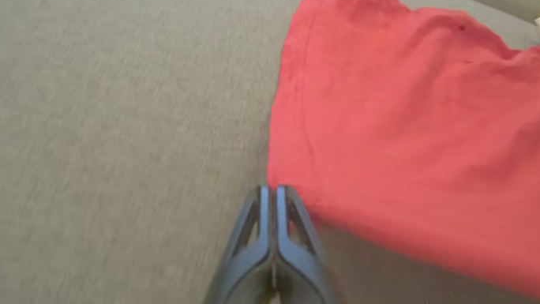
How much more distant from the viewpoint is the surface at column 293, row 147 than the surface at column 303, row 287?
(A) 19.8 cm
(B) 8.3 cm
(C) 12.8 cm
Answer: C
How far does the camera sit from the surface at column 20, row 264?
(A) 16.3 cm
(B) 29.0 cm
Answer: A
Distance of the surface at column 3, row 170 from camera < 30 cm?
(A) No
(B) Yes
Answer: B
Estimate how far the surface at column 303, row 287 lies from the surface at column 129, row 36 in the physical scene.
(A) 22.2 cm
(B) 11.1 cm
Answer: A
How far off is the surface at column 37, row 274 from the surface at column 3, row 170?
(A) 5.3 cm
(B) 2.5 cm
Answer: A
